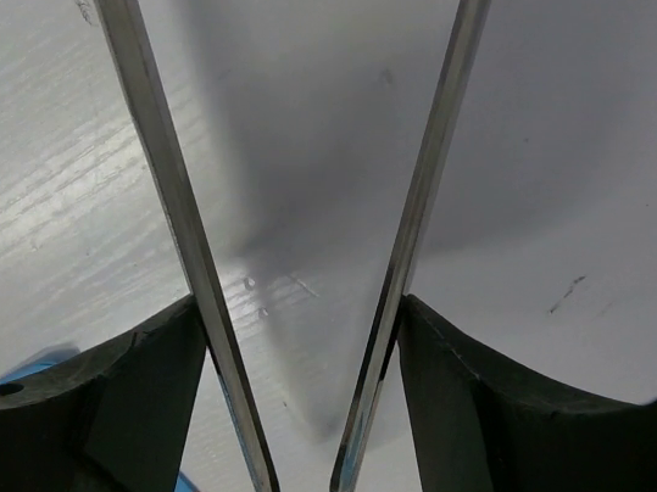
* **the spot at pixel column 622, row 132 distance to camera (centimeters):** 15.4
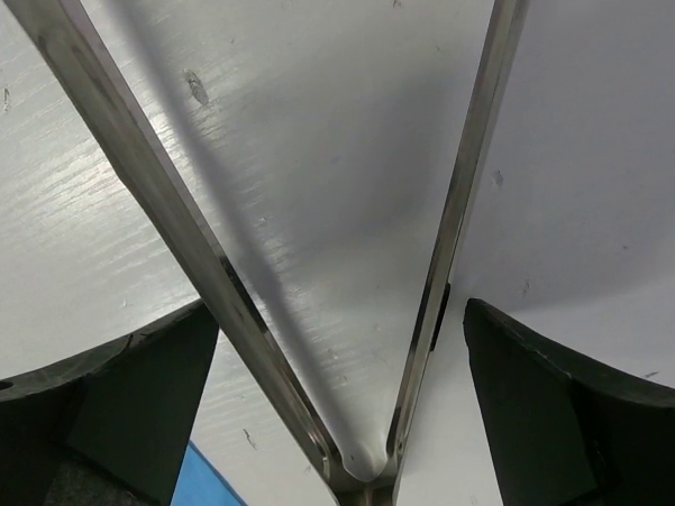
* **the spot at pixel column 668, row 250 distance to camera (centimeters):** 13.6
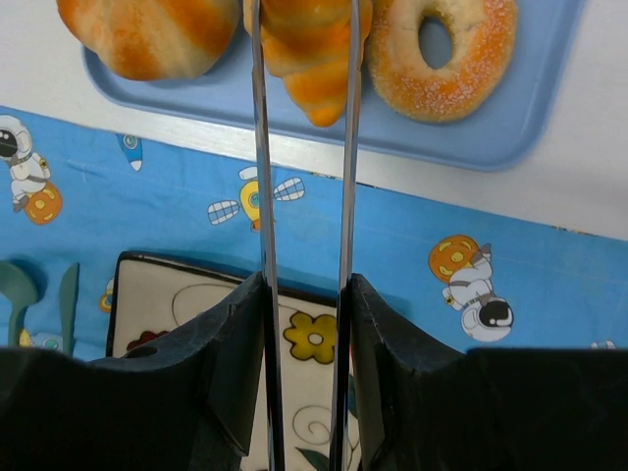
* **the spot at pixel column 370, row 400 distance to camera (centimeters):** 8.0
